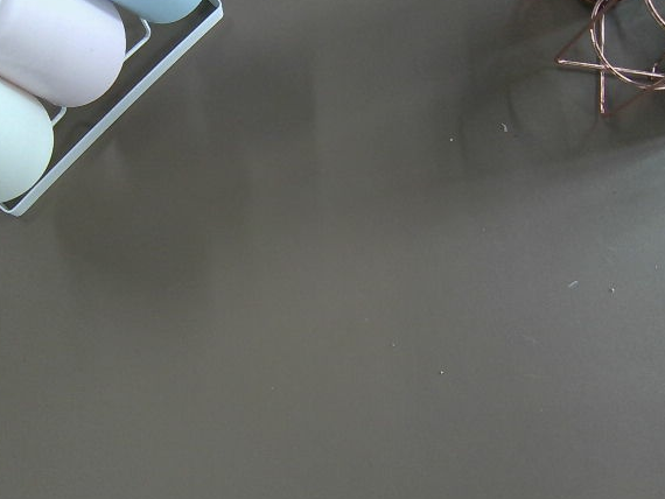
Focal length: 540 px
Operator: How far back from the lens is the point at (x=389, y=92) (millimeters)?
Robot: 442 mm, roughly.
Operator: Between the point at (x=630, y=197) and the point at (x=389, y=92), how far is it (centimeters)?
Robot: ~21.6 cm
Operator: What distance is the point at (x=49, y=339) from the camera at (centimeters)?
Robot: Approximately 39.0 cm.
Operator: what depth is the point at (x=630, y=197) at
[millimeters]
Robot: About 450 mm.
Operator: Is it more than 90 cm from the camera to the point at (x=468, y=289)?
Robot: no
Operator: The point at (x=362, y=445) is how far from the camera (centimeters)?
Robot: Maybe 40.2 cm.
